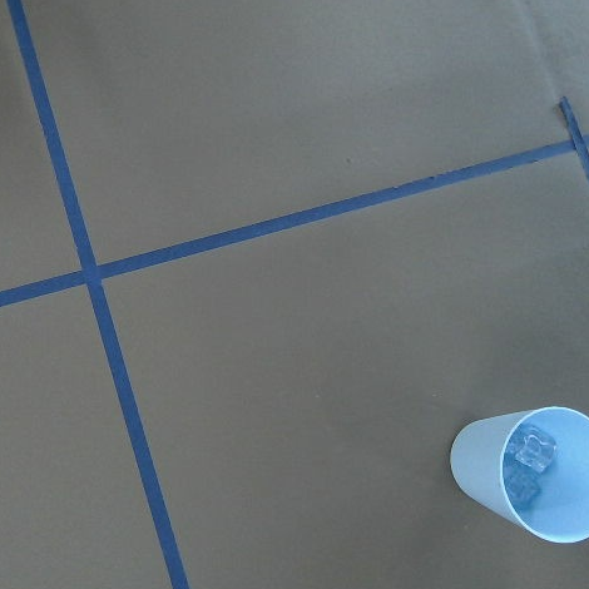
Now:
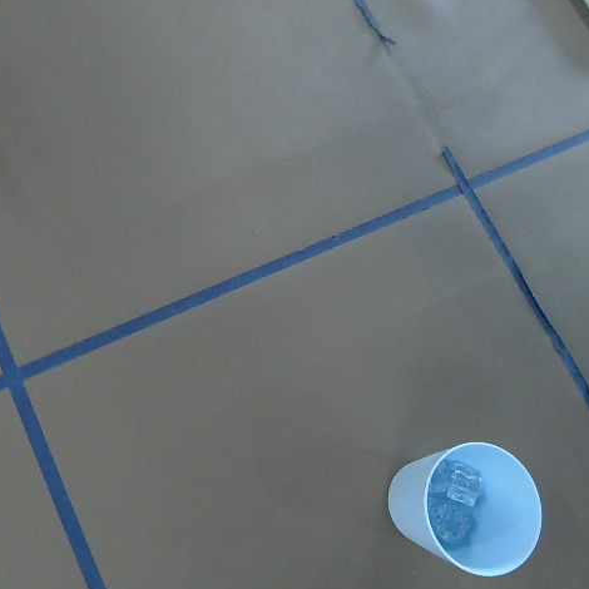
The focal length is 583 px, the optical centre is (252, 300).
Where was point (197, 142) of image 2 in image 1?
[301, 58]
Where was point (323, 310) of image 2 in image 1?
[411, 252]
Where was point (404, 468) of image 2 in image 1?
[472, 424]
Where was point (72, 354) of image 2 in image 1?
[151, 260]
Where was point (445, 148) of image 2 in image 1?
[563, 98]
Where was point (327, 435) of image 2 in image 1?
[397, 380]
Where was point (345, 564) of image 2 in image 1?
[398, 509]
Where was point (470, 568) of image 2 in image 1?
[538, 532]
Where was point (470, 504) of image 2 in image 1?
[539, 470]
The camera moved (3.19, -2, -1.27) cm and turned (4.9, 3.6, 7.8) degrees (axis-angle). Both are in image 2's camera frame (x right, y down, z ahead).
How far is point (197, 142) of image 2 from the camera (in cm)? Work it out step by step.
Match in image 1: (301, 58)
Lens distortion: small
Without the rotation = (301, 58) rotated by (-4.9, -3.6, -7.8) degrees = (235, 113)
Parallax in x = 235 − 197 = 38 px
Pixels from centre = 235 − 252 = -17 px
Depth = (focal length × move right − pixels from centre × move ahead) ÷ parallax = (583 × 3.19 − (-17) × (-1.27)) ÷ 38 = (1859.77 − 21.59) ÷ 38 = 1838.18 ÷ 38 = 48.4 cm
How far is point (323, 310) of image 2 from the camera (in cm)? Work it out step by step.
Match in image 1: (411, 252)
Lens distortion: small
Without the rotation = (411, 252) rotated by (-4.9, -3.6, -7.8) degrees = (367, 284)
Parallax in x = 367 − 323 = 44 px
Pixels from centre = 367 − 252 = 115 px
Depth = (focal length × move right − pixels from centre × move ahead) ÷ parallax = (583 × 3.19 − 115 × (-1.27)) ÷ 44 = (1859.77 − (-146.05)) ÷ 44 = 2005.82 ÷ 44 = 45.6 cm
